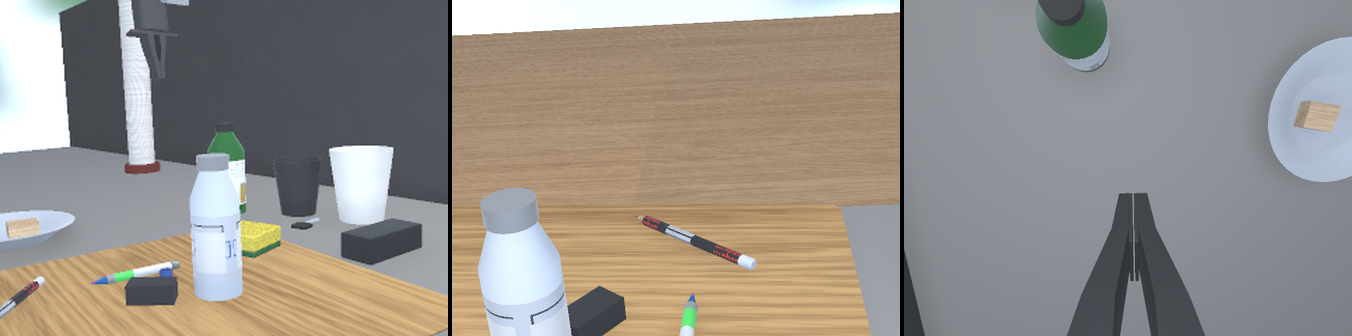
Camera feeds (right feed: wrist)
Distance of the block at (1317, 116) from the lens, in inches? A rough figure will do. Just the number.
12

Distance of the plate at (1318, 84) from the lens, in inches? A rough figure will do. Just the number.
13

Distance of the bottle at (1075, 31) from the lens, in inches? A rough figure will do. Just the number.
7

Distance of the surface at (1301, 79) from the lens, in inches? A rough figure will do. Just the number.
12

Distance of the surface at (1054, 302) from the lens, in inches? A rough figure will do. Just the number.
15

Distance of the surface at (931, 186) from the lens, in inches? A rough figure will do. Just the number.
13

